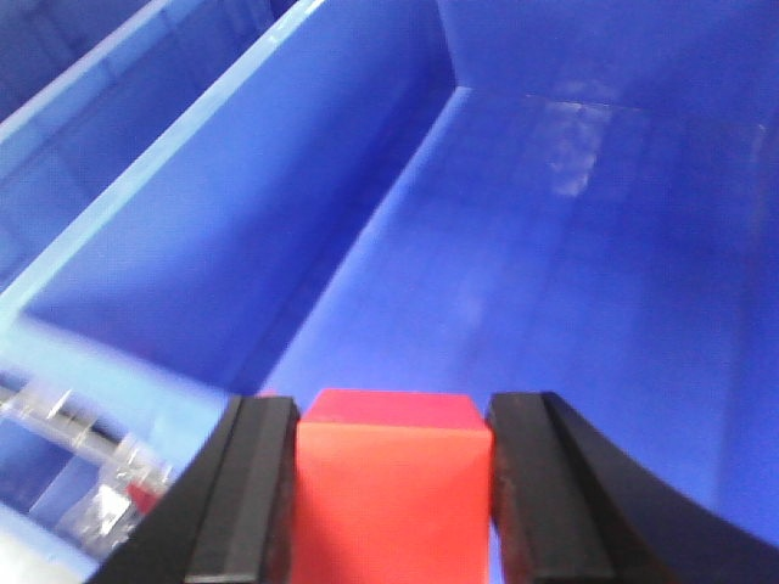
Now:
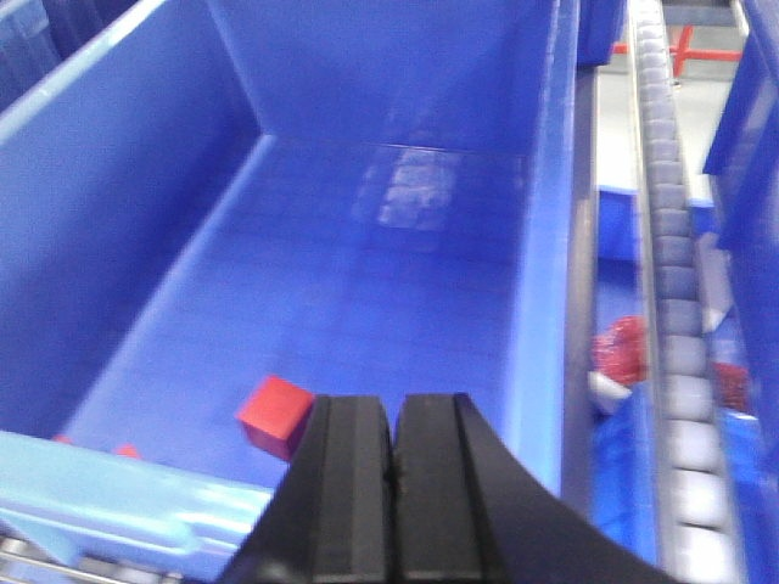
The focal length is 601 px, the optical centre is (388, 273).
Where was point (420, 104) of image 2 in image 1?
[648, 60]
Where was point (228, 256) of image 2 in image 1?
[419, 218]
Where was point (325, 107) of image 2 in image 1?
[532, 59]
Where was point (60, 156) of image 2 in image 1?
[280, 108]
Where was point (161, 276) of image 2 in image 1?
[353, 233]
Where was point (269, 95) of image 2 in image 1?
[471, 44]
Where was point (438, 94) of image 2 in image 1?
[674, 50]
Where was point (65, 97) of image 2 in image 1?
[289, 46]
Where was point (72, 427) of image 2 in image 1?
[271, 378]
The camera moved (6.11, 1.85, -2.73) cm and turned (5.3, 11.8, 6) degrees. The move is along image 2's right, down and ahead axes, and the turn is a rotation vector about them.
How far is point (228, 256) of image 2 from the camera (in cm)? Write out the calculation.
In image 1: (419, 218)
Lens distortion: small
Corrected for the turn = (419, 218) rotated by (-5.3, -11.8, -6) degrees = (292, 277)
Disparity in x = 292 - 228 = 64 px
Pixels from centre = 292 - 388 = -96 px
Depth = (focal length · move right - pixels from centre · move ahead) / disparity = (601 · 6.11 - (-96) · (-2.73)) / 64 = (3672.11 - 262.08) / 64 = 3410.03 / 64 = 53.3 cm
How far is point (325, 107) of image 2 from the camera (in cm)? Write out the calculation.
In image 1: (532, 59)
Lens distortion: small
Corrected for the turn = (532, 59) rotated by (-5.3, -11.8, -6) degrees = (385, 117)
Disparity in x = 385 - 325 = 60 px
Pixels from centre = 385 - 388 = -3 px
Depth = (focal length · move right - pixels from centre · move ahead) / disparity = (601 · 6.11 - (-3) · (-2.73)) / 60 = (3672.11 - 8.19) / 60 = 3663.92 / 60 = 61.1 cm
